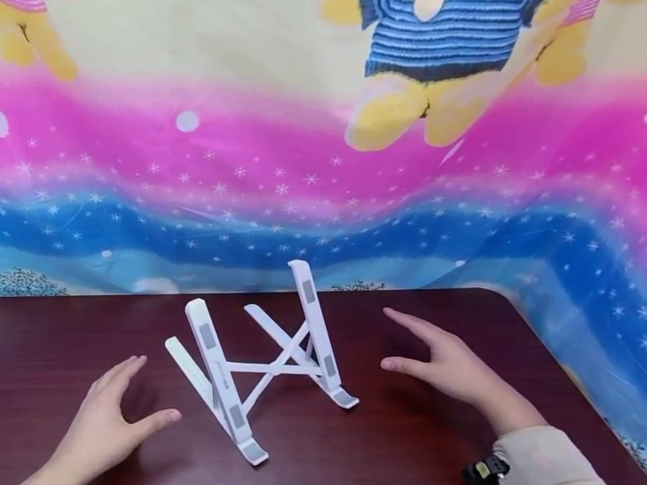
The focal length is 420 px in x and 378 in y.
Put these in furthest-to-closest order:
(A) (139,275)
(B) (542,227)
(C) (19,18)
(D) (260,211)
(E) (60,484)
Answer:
1. (B) (542,227)
2. (A) (139,275)
3. (D) (260,211)
4. (C) (19,18)
5. (E) (60,484)

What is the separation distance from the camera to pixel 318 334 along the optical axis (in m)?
0.590

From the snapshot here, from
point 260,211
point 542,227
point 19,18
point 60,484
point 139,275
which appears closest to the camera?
point 60,484

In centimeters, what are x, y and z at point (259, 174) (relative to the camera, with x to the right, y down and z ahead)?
(-8.4, -10.0, 55.4)

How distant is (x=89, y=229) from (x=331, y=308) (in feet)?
1.519

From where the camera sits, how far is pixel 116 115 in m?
0.457

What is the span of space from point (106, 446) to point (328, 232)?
0.427 m

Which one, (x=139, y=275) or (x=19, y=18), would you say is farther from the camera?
(x=139, y=275)

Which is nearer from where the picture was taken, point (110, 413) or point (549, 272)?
point (110, 413)

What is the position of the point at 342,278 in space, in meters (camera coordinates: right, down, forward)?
(0.032, 0.075, 0.795)

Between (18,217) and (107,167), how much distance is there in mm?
160

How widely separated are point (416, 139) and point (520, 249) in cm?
37.7

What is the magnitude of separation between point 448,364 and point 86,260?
550 mm

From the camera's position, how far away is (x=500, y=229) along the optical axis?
2.482ft

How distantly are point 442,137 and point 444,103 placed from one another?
55 millimetres

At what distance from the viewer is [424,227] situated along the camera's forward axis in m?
0.754

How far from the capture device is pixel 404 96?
0.495 metres

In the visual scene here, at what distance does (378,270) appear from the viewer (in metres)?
0.800

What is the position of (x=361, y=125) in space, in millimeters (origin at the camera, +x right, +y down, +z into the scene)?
(40, -147, 508)

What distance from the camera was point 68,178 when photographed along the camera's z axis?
0.542 metres

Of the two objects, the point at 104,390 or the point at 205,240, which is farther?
the point at 205,240

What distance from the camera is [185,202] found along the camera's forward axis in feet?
1.839

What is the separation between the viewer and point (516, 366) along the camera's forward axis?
31.98 inches
